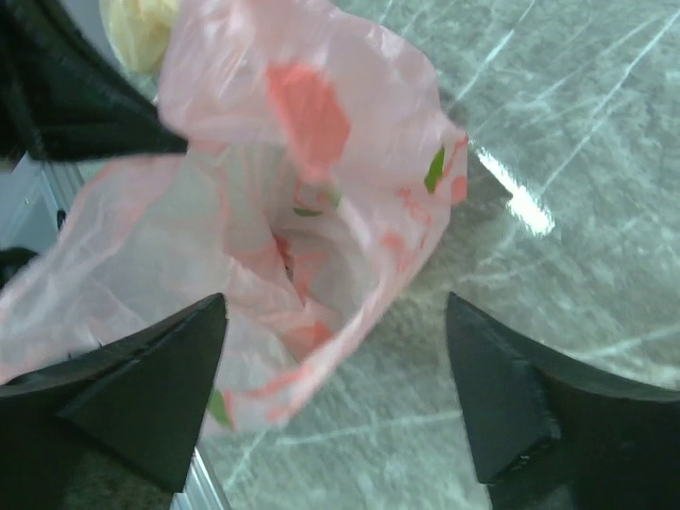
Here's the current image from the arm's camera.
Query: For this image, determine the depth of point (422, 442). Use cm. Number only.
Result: 36
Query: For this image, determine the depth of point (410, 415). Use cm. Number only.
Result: 37
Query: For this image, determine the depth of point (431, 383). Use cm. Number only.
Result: 36
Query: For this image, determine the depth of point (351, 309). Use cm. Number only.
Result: 39
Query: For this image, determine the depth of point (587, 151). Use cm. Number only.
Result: 32
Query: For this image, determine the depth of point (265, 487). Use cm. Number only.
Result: 44
